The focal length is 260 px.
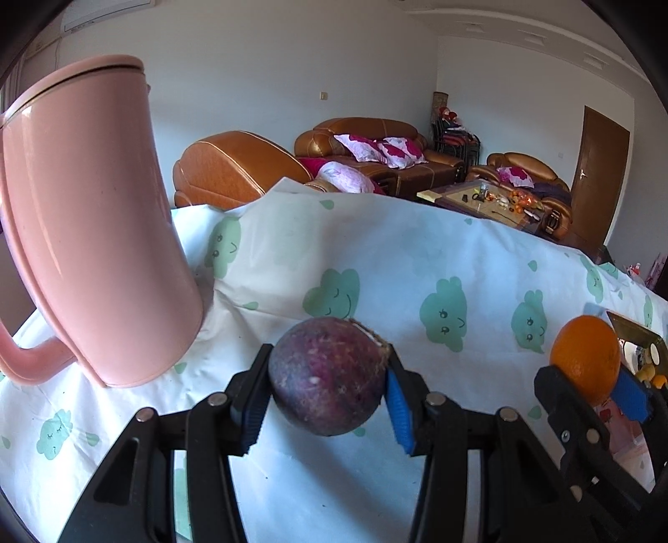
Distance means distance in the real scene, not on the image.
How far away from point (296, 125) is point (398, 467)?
2690 mm

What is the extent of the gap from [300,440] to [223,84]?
2.372m

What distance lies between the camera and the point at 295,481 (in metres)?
0.105

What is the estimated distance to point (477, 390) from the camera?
149 mm

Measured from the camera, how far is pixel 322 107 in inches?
87.75

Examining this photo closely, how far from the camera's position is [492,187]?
71.65 inches

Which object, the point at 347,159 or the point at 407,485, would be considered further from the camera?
the point at 347,159

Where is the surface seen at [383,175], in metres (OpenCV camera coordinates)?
(0.460, -0.897, 1.914)

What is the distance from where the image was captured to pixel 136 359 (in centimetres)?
13.8

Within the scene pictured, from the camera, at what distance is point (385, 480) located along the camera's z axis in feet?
0.351

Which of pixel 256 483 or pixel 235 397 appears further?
pixel 256 483

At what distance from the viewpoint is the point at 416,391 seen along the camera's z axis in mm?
82

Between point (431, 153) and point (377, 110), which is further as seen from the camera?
point (431, 153)

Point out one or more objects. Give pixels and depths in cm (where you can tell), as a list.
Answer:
- purple passion fruit [328, 376]: 8.3 cm
- orange [585, 359]
- tall pink jug [92, 234]
- cloud-print tablecloth [418, 259]: 21.0 cm

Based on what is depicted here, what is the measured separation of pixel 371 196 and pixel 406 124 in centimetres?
350.9

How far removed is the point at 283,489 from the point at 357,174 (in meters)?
1.293

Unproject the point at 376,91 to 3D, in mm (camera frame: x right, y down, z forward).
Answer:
(635, -2481, 2524)

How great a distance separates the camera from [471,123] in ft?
10.098
